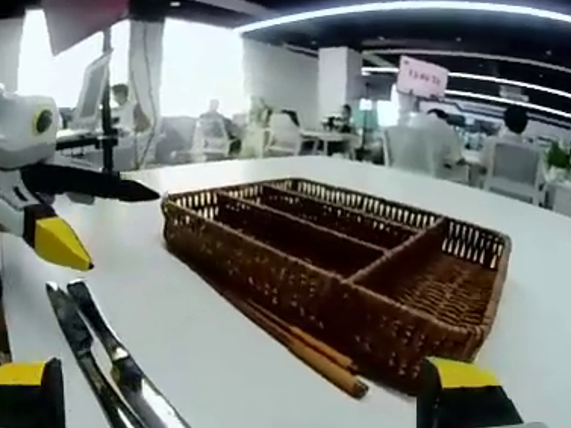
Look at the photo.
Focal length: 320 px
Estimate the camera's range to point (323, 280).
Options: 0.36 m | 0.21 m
0.21 m
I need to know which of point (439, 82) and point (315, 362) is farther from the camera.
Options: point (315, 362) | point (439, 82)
point (439, 82)
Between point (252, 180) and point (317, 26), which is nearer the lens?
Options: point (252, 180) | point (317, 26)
point (252, 180)
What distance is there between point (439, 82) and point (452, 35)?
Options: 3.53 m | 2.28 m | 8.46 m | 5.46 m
2.28 m
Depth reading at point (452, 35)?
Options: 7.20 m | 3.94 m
3.94 m
